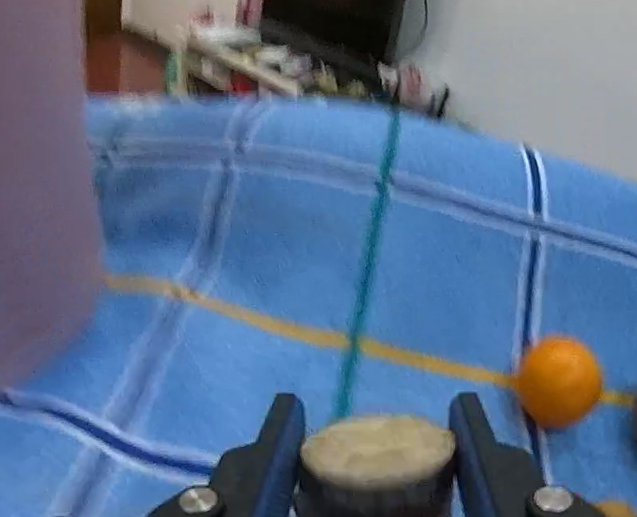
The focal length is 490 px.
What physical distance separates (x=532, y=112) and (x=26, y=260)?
4.720 feet

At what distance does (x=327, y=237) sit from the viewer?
22.7 cm

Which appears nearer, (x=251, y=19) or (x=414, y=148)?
(x=414, y=148)

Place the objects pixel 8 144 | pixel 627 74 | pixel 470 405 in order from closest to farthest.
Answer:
1. pixel 470 405
2. pixel 8 144
3. pixel 627 74

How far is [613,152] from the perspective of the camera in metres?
1.15

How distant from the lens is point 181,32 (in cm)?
206.8

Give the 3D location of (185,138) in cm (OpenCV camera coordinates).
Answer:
(-7.3, -6.5, 25.3)

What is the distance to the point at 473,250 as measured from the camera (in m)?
0.22

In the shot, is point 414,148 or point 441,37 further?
point 441,37

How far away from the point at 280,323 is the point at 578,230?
16.0 cm

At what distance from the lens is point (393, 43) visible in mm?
1509

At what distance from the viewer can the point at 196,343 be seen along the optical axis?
0.602 ft

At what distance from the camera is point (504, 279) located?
0.22 meters

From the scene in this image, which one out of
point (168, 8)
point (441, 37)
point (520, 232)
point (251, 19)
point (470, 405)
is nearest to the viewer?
point (470, 405)

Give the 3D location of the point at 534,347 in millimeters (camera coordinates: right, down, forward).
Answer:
(87, 36, 183)

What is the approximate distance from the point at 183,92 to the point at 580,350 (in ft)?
7.80

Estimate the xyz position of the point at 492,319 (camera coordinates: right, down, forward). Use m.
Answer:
(0.079, 0.028, 0.212)

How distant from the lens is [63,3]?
0.13 metres

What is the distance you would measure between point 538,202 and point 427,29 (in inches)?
59.18

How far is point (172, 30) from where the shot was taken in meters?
2.98

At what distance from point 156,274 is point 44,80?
106 millimetres

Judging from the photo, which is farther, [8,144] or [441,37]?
[441,37]

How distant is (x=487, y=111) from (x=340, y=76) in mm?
510
